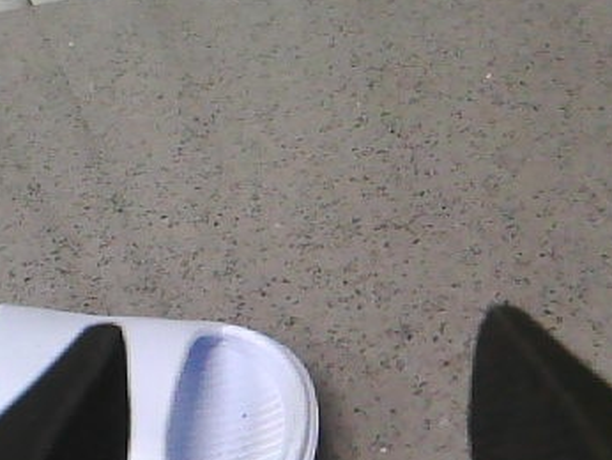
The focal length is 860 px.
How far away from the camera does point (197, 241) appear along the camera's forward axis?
0.429 metres

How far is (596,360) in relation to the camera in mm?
331

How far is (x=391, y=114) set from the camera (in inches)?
18.35

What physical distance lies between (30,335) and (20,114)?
265 mm

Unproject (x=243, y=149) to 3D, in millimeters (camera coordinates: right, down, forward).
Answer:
(-35, -44, 474)

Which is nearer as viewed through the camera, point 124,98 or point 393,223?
point 393,223

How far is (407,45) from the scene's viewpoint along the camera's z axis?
510 mm

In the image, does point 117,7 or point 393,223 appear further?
point 117,7

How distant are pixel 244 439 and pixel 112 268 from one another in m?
0.143

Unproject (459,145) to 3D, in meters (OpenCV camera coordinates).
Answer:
(0.077, -0.042, 0.434)

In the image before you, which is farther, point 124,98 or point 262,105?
point 124,98

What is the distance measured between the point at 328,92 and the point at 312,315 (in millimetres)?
163

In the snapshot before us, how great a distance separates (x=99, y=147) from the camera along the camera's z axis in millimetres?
507

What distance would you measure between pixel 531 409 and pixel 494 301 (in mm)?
273

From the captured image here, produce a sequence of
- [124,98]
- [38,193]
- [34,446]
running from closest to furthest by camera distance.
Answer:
[34,446], [38,193], [124,98]

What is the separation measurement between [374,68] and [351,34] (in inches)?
1.73

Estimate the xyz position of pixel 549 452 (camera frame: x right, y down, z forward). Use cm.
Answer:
(2.4, 2.2, 8.9)

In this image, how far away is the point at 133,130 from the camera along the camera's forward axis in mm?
513

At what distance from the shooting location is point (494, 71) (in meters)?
0.472

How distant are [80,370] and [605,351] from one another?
0.893 feet

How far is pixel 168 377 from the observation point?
319 millimetres

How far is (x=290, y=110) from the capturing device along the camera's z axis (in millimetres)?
489

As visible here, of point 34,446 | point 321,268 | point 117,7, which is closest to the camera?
point 34,446
